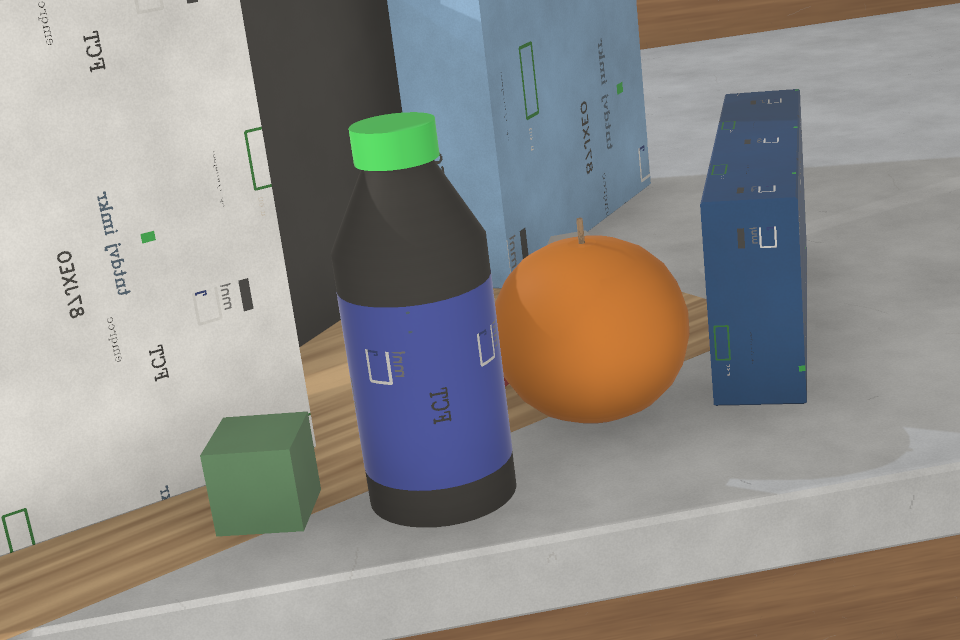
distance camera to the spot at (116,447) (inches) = 22.2
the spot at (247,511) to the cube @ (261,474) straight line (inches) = 0.7
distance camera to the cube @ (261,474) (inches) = 21.1
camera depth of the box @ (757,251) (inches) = 22.7
